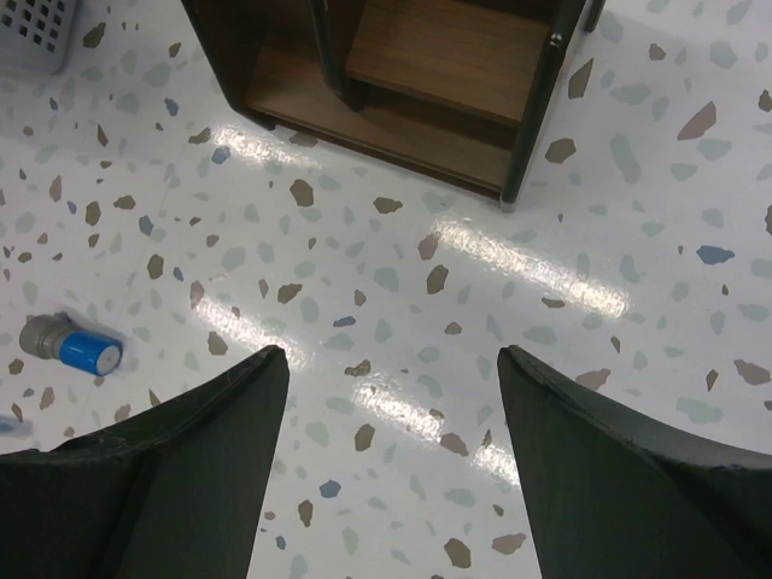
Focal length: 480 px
Tell me whether the brown organiser at (436, 87) is left or right of the end effector.
Right
How far is it, along the gripper's heading, from the fingertips to the brown organiser at (436, 87)? No need to be exact.
Approx. 14 cm
